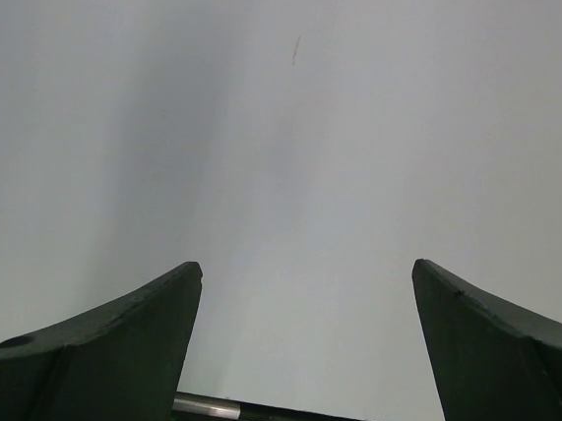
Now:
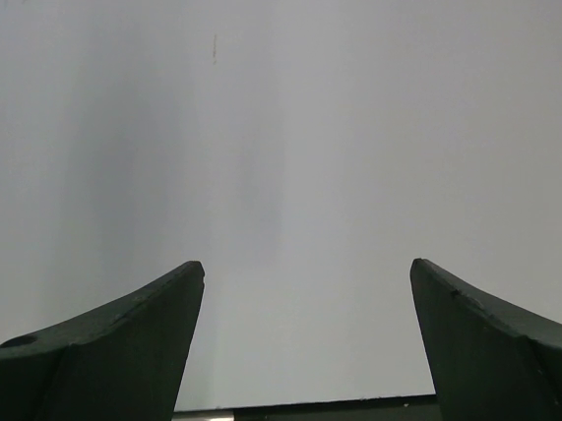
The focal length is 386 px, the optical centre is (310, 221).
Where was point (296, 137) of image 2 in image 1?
[355, 151]
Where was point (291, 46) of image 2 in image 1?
[369, 60]
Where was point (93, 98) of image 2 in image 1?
[169, 79]
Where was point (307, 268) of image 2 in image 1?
[339, 282]
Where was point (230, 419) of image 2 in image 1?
[236, 412]
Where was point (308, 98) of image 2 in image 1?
[375, 115]
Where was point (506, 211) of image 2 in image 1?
[550, 265]
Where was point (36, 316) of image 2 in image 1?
[77, 277]
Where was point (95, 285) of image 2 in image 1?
[136, 259]
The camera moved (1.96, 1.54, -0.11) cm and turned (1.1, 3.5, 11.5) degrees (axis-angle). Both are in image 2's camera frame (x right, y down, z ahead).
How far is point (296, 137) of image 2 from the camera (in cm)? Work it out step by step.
Same point in image 1: (355, 151)
Lens distortion: small
Without the rotation = (355, 151) rotated by (-1.1, -3.5, -11.5) degrees = (317, 154)
Disparity in x = 317 - 296 = 21 px
Pixels from centre = 317 - 310 = 7 px
Depth = (focal length · move right - pixels from centre · move ahead) / disparity = (386 · 1.96 - 7 · (-0.11)) / 21 = (756.56 - (-0.77)) / 21 = 757.33 / 21 = 36.1 cm
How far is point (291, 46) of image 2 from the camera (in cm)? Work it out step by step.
Same point in image 1: (369, 60)
Lens distortion: small
Without the rotation = (369, 60) rotated by (-1.1, -3.5, -11.5) degrees = (313, 63)
Disparity in x = 313 - 291 = 22 px
Pixels from centre = 313 - 310 = 3 px
Depth = (focal length · move right - pixels from centre · move ahead) / disparity = (386 · 1.96 - 3 · (-0.11)) / 22 = (756.56 - (-0.33)) / 22 = 756.89 / 22 = 34.4 cm
